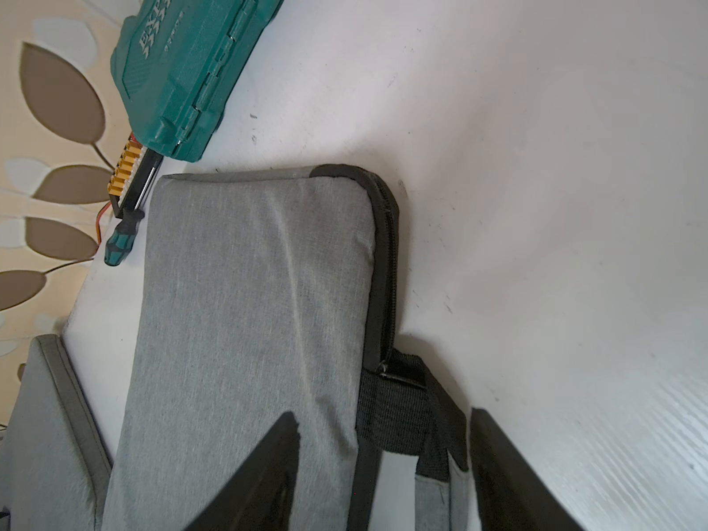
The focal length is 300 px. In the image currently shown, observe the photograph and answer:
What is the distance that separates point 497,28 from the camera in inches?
7.36

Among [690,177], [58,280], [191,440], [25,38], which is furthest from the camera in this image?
[58,280]

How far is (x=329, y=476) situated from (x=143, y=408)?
0.24 meters

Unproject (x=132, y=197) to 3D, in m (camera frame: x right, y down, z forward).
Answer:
(-0.304, -0.088, 0.431)

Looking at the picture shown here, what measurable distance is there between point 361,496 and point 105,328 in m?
0.49

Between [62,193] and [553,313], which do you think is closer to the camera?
[553,313]

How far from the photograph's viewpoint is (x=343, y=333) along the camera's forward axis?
0.18 meters

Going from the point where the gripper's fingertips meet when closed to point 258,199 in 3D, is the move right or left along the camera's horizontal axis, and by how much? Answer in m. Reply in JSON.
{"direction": "left", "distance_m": 0.079}

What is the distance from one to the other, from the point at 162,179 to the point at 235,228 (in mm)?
165

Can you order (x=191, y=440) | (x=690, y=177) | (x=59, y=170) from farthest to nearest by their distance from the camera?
1. (x=59, y=170)
2. (x=191, y=440)
3. (x=690, y=177)

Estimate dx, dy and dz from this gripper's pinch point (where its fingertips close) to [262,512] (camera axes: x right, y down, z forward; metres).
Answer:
(-0.028, 0.005, -0.022)

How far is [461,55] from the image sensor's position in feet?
0.65

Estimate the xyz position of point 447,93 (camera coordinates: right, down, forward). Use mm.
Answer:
(65, -111, 202)

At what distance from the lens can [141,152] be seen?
1.402 feet

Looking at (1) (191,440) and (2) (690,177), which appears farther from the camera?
(1) (191,440)

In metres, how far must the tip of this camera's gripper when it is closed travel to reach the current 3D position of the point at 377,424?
0.08

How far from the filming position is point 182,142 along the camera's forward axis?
346 millimetres

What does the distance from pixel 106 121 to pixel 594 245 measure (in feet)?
1.96

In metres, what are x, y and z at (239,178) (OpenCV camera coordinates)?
(-0.103, -0.073, 0.276)

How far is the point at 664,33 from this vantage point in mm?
140

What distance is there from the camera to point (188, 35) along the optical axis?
0.31m

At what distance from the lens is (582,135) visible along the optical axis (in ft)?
0.51

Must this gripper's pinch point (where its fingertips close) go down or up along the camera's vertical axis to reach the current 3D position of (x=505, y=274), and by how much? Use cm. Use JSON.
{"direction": "up", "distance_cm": 4.5}

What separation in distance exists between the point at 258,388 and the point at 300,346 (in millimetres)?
51

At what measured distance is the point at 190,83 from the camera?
32.3 cm

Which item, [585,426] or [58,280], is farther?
[58,280]

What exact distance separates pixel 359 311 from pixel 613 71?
0.18 m
